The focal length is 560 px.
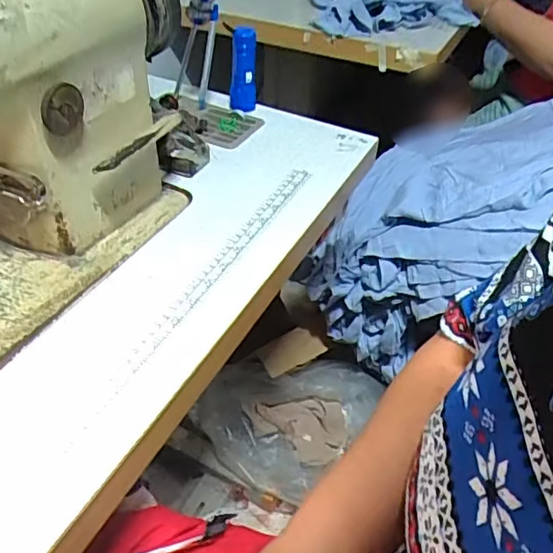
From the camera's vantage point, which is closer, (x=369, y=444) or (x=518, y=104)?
(x=369, y=444)

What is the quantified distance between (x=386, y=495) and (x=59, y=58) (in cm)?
35.6

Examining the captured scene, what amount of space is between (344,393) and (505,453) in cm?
89.6

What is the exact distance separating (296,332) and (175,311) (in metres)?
0.727

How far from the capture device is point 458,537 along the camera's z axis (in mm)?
225

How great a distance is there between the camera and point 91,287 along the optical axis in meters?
0.456

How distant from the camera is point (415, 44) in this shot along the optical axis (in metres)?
0.867

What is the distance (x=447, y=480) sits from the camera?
0.788 ft

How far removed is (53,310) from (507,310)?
12.85 inches

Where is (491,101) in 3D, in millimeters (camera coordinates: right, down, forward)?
(429, -350, 1120)

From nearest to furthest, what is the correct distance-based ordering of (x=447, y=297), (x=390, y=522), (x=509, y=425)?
(x=509, y=425) < (x=390, y=522) < (x=447, y=297)

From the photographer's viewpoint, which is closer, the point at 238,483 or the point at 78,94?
the point at 78,94

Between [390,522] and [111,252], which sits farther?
[111,252]

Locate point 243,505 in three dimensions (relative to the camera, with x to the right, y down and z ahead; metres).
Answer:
(-0.063, 0.437, 1.071)

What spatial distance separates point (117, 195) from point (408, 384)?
310 mm

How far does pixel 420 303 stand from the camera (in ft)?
2.825

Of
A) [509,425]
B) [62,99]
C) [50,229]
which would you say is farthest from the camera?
[50,229]

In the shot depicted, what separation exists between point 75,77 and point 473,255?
566mm

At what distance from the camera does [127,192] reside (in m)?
0.519

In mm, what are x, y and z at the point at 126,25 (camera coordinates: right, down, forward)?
(-121, -202, 452)

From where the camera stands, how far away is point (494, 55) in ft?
4.432

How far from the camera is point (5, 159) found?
1.404 feet

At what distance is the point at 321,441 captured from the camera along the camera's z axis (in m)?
1.071
